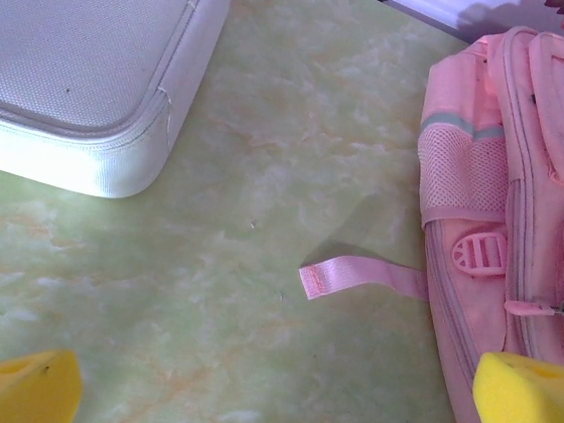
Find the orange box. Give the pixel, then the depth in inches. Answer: I'd need a view that shows the orange box, and this one doesn't.
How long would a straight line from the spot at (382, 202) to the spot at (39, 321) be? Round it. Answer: 11 inches
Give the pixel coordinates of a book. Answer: I don't see a book.
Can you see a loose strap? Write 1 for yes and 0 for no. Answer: 1
